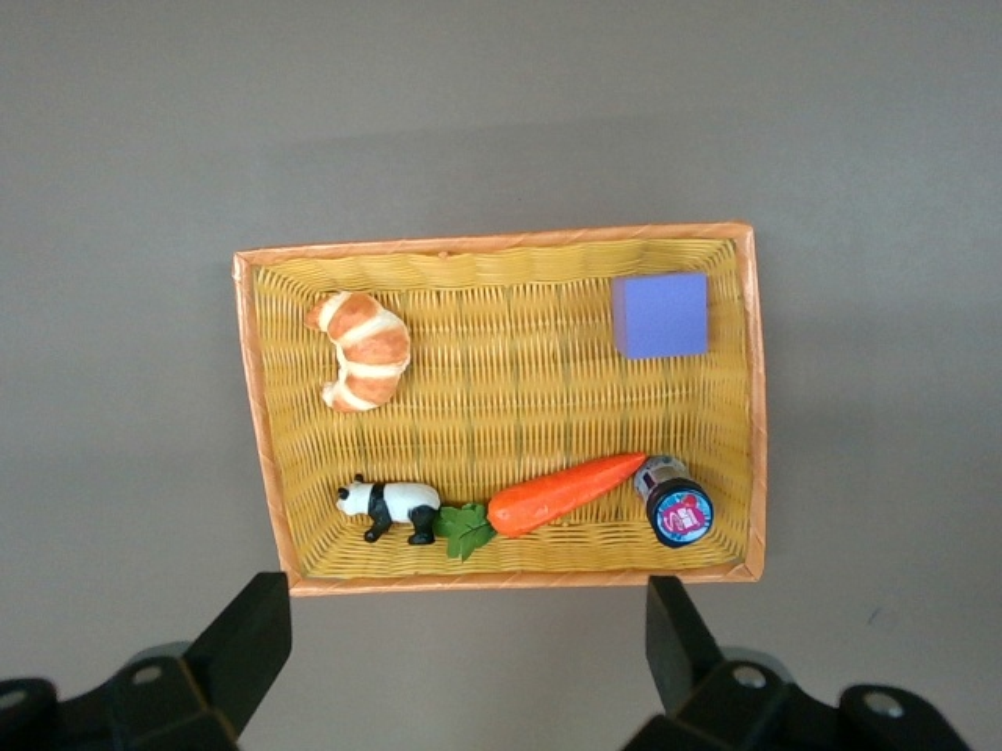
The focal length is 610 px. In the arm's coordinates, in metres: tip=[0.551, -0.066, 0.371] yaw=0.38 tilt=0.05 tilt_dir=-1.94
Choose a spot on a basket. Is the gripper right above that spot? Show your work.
Basket: pixel (517, 391)
Where the gripper would land: (508, 401)
Offset right in the image ≈ 0.008 m
Offset up in the image ≈ 0.009 m
Image right, in the arm's axes = (cos(yaw), sin(yaw)) = (cos(0.38), sin(0.38)) = (0.929, 0.371)
Image up, in the arm's axes = (-sin(yaw), cos(yaw)) = (-0.371, 0.929)
Move = offset right × image right + offset up × image up = 0.008 × (0.929, 0.371) + 0.009 × (-0.371, 0.929) = (0.004, 0.011) m
New position = tip + move = (0.551, -0.066) + (0.004, 0.011) = (0.555, -0.055) m
Distance to move = √(0.004² + 0.011²) = 0.012 m
Lined up (within 0.02 m)? 0.012 < 0.02, so yes
